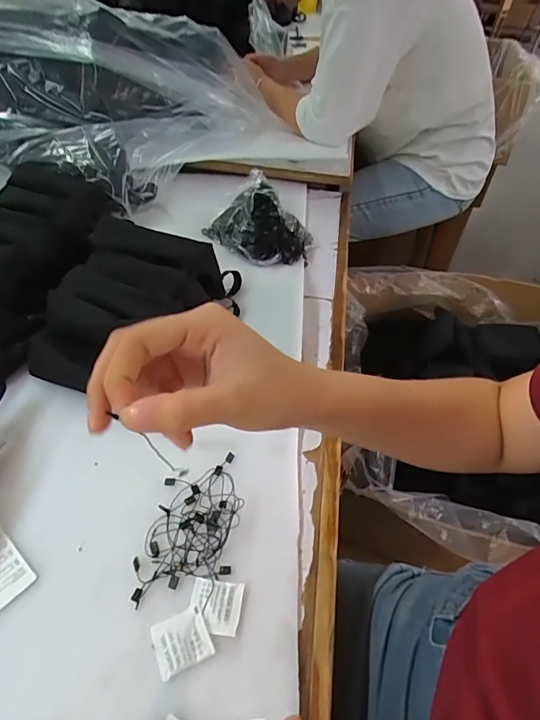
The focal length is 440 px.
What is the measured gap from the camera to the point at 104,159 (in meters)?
0.715

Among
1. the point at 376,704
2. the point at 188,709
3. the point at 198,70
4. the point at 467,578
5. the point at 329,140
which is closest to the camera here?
the point at 188,709

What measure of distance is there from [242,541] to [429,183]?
0.933 metres

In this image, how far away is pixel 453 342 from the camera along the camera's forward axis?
906mm

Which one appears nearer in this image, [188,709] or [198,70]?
[188,709]

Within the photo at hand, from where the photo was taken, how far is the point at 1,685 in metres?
0.333

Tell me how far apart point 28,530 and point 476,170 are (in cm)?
112.6

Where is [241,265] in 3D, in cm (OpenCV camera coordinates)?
(-4.4, -14.4, 67.4)

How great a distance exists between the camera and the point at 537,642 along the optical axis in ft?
0.854

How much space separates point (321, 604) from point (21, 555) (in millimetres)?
267

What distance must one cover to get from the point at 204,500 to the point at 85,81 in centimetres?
74.3

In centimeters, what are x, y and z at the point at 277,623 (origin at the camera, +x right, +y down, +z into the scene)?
(0.6, 21.8, 36.6)

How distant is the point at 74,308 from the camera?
0.511 m

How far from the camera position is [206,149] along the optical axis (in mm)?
816

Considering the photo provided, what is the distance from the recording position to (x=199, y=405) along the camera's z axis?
0.677 feet

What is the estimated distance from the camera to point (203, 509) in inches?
16.64

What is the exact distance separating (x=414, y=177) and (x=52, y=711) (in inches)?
43.25

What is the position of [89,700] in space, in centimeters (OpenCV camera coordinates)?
(-13.4, 25.2, 32.7)

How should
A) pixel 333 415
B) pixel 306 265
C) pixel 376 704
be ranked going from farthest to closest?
pixel 306 265
pixel 376 704
pixel 333 415

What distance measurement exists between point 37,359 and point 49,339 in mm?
28

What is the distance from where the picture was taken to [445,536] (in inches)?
23.25

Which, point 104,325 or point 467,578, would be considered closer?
point 467,578

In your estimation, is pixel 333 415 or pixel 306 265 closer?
pixel 333 415
